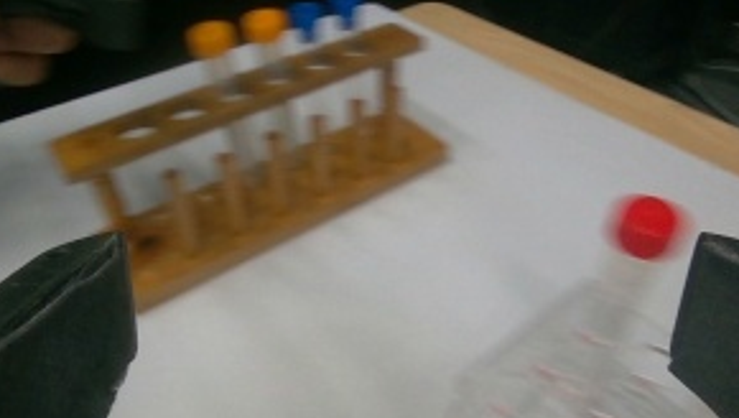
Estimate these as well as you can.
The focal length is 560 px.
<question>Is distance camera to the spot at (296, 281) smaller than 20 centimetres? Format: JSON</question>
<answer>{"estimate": false}</answer>
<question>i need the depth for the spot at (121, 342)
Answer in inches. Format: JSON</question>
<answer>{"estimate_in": 3.2}</answer>
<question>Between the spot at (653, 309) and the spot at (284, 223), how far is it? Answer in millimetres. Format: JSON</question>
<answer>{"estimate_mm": 217}</answer>
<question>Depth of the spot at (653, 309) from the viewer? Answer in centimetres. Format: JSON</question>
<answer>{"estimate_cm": 31.0}</answer>
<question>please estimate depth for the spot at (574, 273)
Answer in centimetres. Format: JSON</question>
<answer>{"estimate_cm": 33.0}</answer>
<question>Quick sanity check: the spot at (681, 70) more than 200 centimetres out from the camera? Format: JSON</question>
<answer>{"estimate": false}</answer>
